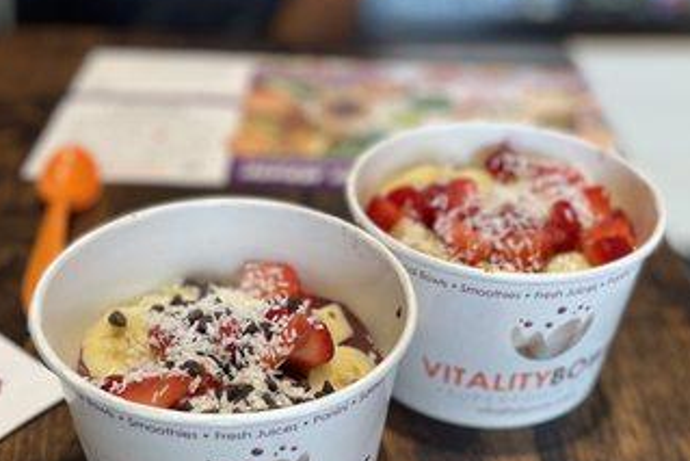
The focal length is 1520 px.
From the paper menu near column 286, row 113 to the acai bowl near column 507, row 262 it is 0.234 meters.
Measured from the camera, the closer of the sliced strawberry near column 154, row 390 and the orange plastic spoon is the sliced strawberry.
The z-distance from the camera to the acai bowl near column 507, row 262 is 0.502 meters.
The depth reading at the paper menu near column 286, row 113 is 0.704 meters.
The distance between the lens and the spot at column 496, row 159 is 0.559 meters.
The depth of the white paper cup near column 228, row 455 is 0.434 meters.
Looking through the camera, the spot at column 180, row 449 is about 0.434 meters away.
